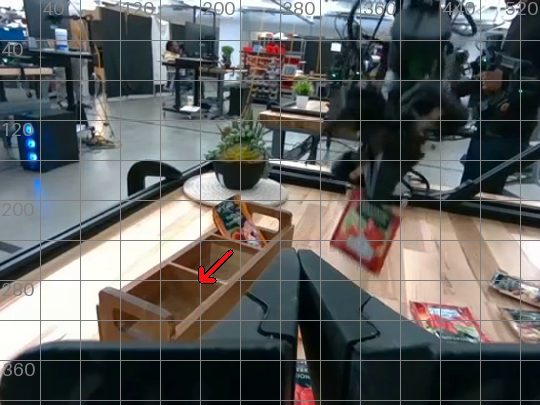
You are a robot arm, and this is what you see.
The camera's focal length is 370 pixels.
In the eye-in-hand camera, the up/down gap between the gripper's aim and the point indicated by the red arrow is 131 millimetres down.
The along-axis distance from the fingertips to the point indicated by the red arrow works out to 208 millimetres.
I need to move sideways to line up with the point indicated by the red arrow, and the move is 76 millimetres left.
